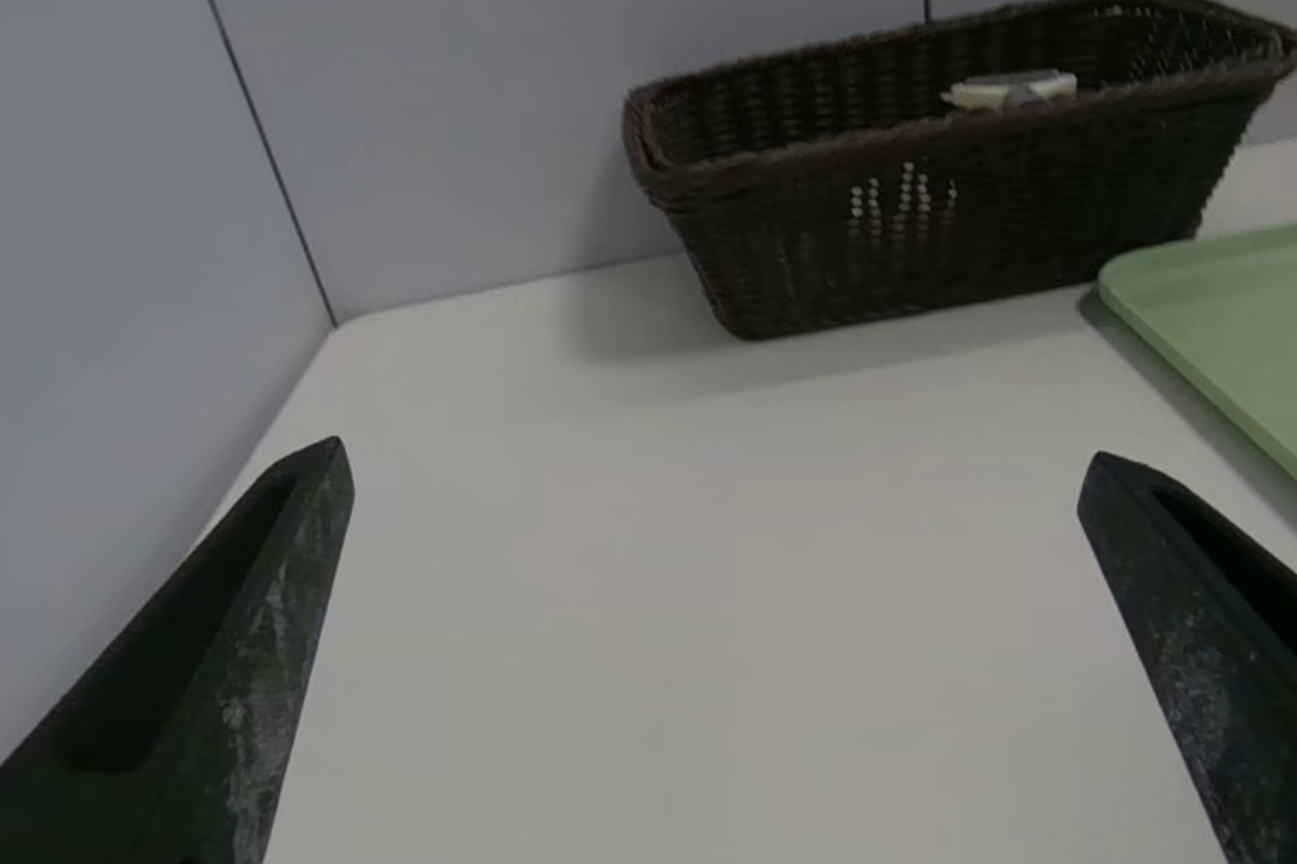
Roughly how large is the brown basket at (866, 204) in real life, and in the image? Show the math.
Actual size ≈ 25.7 cm
Opposite edges: (671, 219), (1263, 100)
Size in the image = √((1263 − 671)² + (219 − 100)²) = 604 px
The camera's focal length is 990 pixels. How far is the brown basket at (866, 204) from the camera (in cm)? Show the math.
Distance from the camera = focal length × actual size / size in the image = 990 × 25.7 / 604 = 42.1 cm
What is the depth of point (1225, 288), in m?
0.444
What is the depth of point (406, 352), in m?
0.587
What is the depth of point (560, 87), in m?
0.587
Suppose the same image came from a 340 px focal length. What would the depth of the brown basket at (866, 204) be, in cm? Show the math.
Distance from the camera = focal length × actual size / size in the image = 340 × 25.7 / 604 = 14.5 cm
